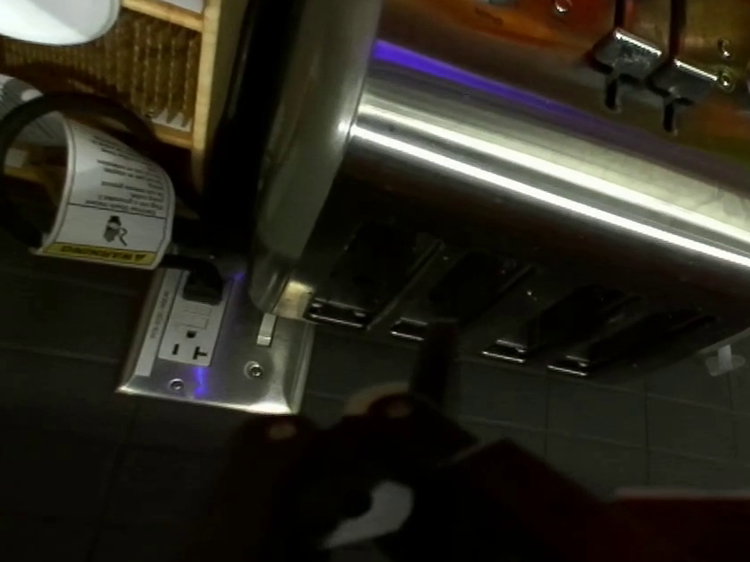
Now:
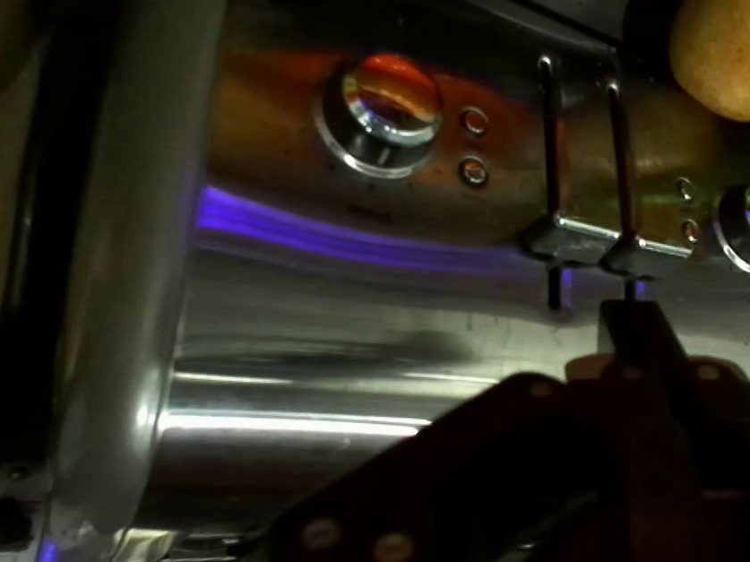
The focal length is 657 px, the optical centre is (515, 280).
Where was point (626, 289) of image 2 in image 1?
[666, 112]
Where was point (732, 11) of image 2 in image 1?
out of view
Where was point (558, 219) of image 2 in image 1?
[616, 34]
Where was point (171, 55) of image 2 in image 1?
out of view
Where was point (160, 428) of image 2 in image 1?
[351, 133]
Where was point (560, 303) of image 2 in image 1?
[614, 103]
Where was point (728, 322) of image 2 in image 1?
[747, 149]
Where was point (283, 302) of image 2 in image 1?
[430, 65]
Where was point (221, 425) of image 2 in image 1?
[386, 138]
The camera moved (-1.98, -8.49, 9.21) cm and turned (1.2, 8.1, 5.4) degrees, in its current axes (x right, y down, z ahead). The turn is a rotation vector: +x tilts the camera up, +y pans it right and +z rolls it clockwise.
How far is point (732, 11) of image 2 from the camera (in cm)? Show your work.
Same point in image 1: out of view, so can't triangulate
Depth by eye ≈ 24.0 cm
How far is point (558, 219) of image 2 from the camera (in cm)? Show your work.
Same point in image 1: (616, 34)
Lens distortion: small
With the camera's turn undone = (616, 34) rotated by (-1.2, -8.1, -5.4) degrees = (500, 48)
Shift in y = 48 - 219 = -171 px
Pixels from centre = 48 - 280 = -232 px
Depth = (focal length × move down - pixels from centre × move ahead) / shift = (657 × (-8.49) - (-232) × 9.21) / (-171) = (-5577.93 - (-2136.72)) / (-171) = -3441.21 / (-171) = 20.1 cm
